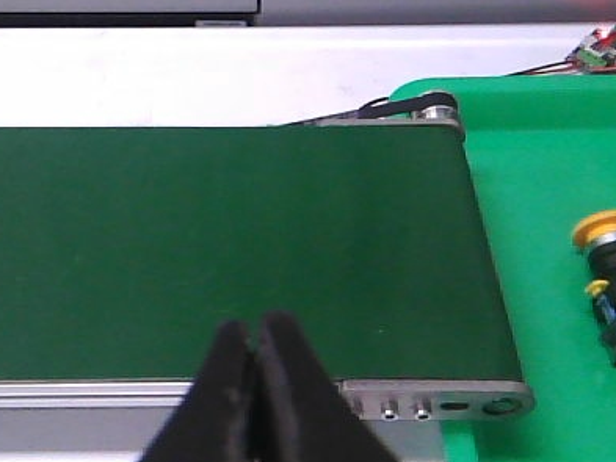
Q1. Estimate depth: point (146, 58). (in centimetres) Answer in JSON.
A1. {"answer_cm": 54.3}

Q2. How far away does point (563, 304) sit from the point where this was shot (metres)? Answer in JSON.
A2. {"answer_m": 0.436}

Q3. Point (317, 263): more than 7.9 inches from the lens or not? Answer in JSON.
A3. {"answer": true}

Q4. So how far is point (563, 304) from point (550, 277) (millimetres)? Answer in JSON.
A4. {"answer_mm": 17}

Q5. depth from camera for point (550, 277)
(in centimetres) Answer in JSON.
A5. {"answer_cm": 44.6}

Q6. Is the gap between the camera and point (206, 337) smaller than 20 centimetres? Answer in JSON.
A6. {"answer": false}

